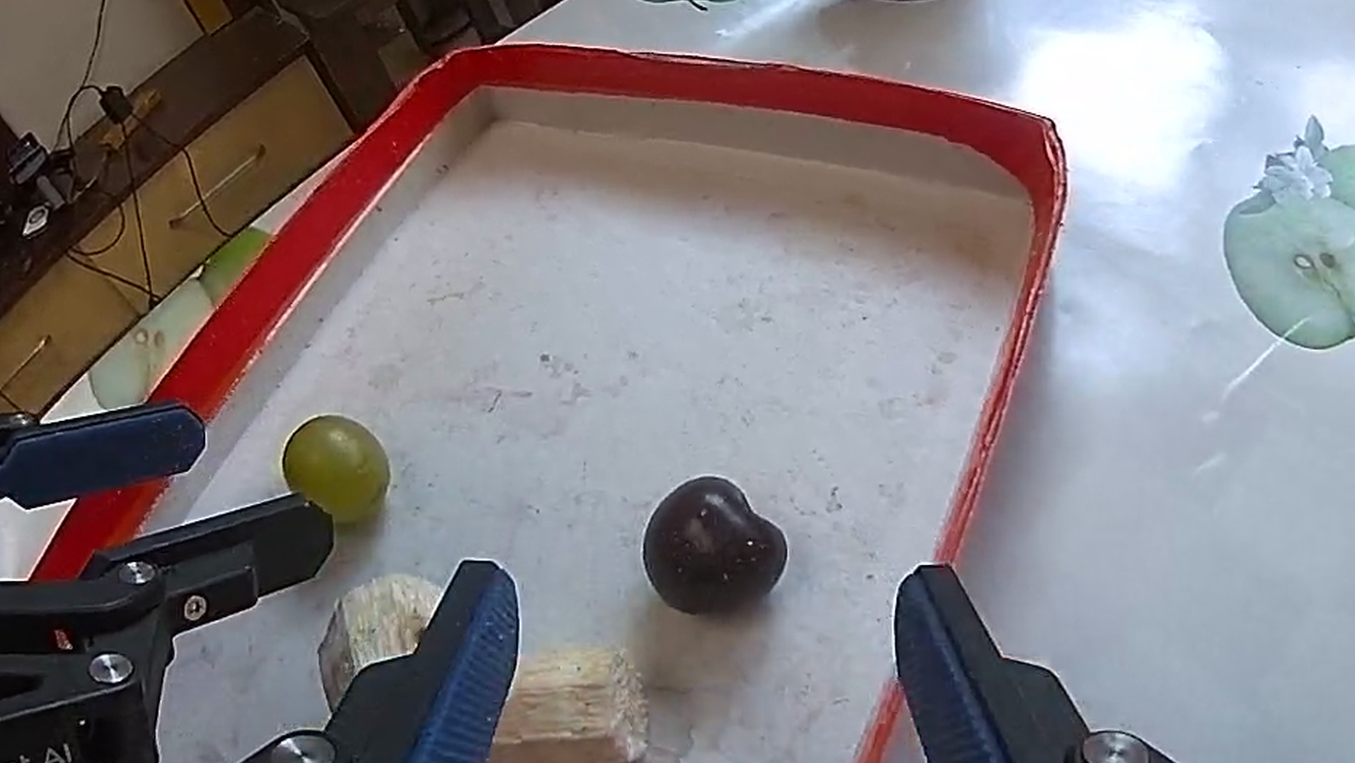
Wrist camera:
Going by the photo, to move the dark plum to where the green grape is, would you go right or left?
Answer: left
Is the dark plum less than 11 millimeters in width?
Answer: no
